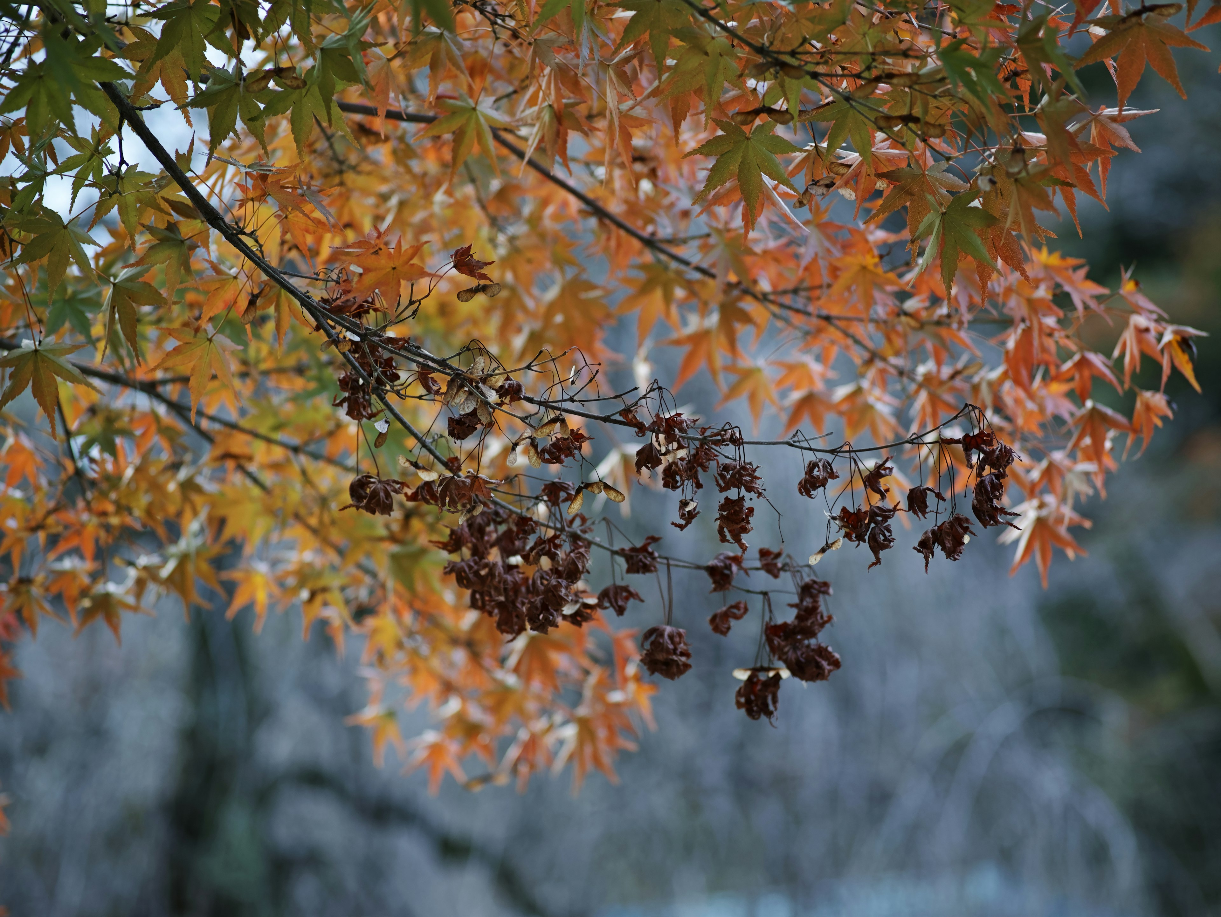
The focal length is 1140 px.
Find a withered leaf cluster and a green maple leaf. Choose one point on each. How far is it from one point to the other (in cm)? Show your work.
Withered leaf cluster: pixel (514, 575), depth ≈ 51.0 cm
Green maple leaf: pixel (744, 161), depth ≈ 51.0 cm
Offset across the image ≈ 21.1 cm
Depth offset = 51.0 − 51.0 = 0.0 cm
Straight-line distance = √(offset across the image² + depth offset²) = √(21.1² + 0.0²) = 21.1 cm
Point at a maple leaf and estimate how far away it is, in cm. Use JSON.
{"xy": [1141, 46], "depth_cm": 49.5}
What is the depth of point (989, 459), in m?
0.485
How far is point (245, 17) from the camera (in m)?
0.492
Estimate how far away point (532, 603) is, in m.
0.488
